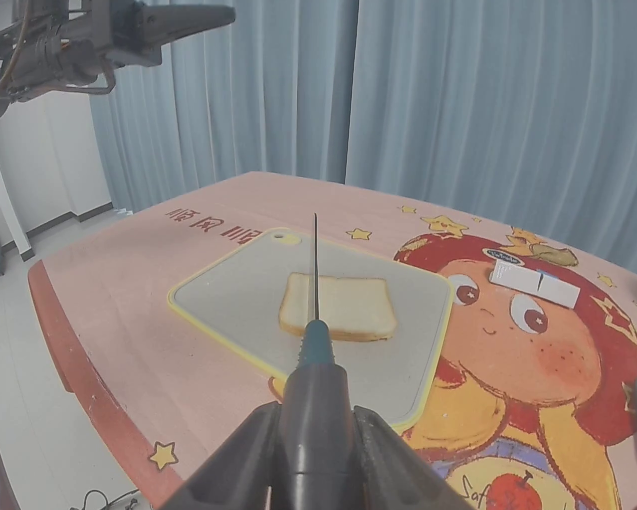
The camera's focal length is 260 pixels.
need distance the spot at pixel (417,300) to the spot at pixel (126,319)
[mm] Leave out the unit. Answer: 288
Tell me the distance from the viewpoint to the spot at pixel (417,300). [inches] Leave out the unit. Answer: 9.7
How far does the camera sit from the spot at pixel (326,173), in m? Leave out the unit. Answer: 1.106
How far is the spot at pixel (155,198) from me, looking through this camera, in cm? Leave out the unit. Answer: 201.4
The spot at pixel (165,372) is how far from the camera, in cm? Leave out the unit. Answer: 17.0
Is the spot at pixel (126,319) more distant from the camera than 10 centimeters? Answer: yes
